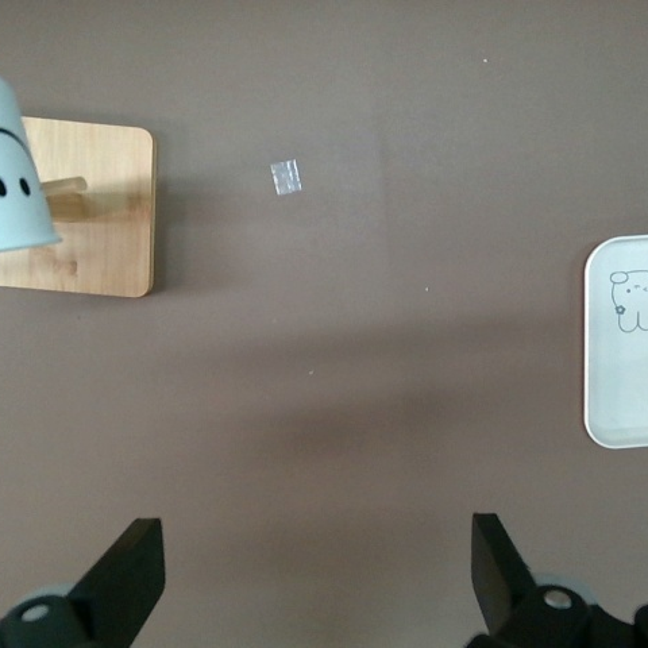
hand-cam up/down offset from the gripper axis to the wooden block - 5 inches up
TCP vertical move in camera frame for the small pale scrap at (285, 172) - Up
L/R of the small pale scrap at (285, 172) w.r.t. gripper - Left
the wooden block left/right from fingers - 9 inches to the left
